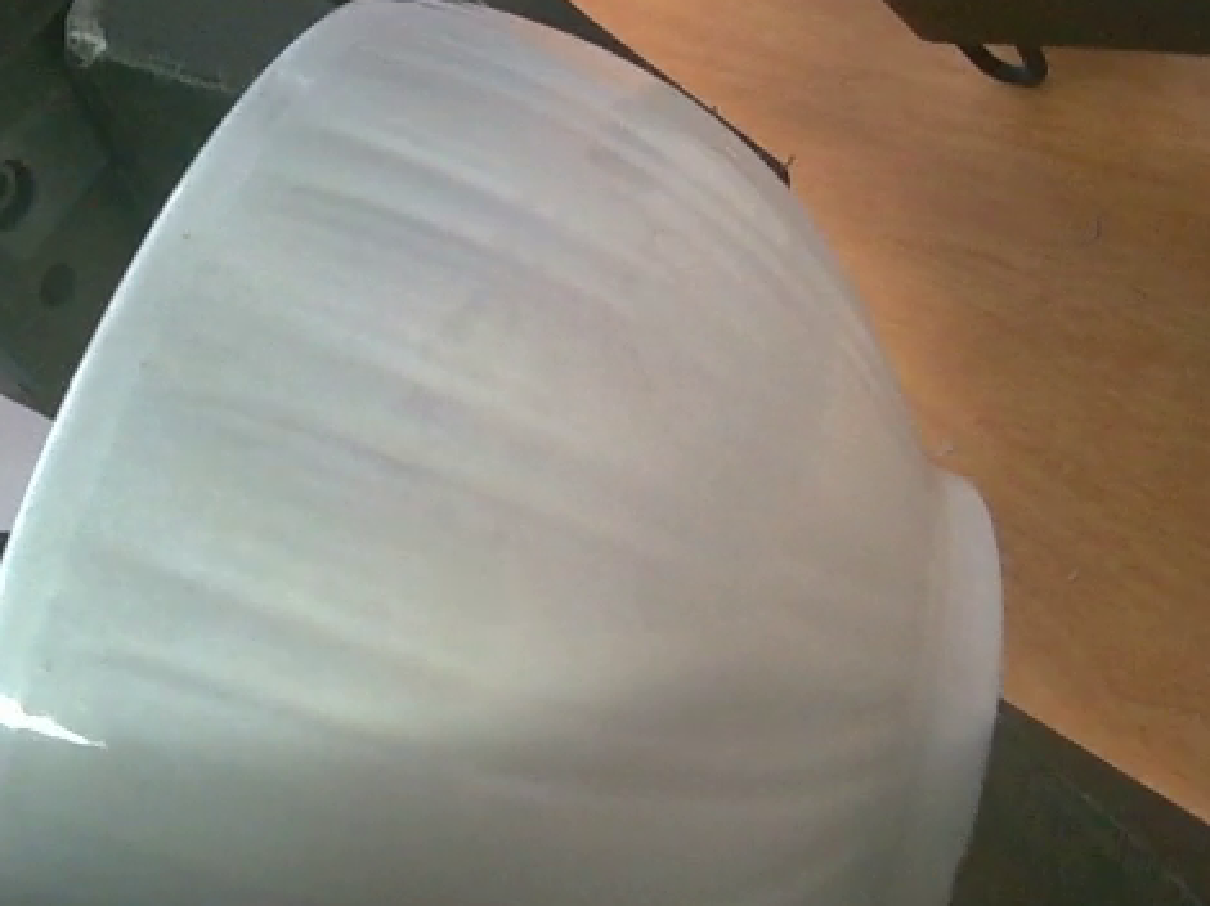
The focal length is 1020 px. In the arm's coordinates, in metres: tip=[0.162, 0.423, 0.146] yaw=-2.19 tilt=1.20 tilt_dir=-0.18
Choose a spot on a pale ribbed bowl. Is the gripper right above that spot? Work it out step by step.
Pale ribbed bowl: at (495, 619)
Going straight down, the gripper lands at: (1092, 861)
Offset right in the image ≈ 0.027 m (measured parallel to the ground, though from here the point appears left of the landing spot)
Offset up in the image ≈ 0.000 m
Image right, in the arm's axes = (cos(yaw), sin(yaw)) = (cos(-2.19), sin(-2.19)) = (-0.580, -0.814)
Image up, in the arm's axes = (-sin(yaw), cos(yaw)) = (0.814, -0.580)
Move = offset right × image right + offset up × image up = 0.027 × (-0.580, -0.814) + 0.000 × (0.814, -0.580) = (-0.016, -0.022) m
Target = tip + move = (0.162, 0.423) + (-0.016, -0.022) = (0.146, 0.401) m
Distance to move = √((-0.016)² + (-0.022)²) = 0.027 m
Lined up (within 0.02 m)? 0.027 ≥ 0.02, so no
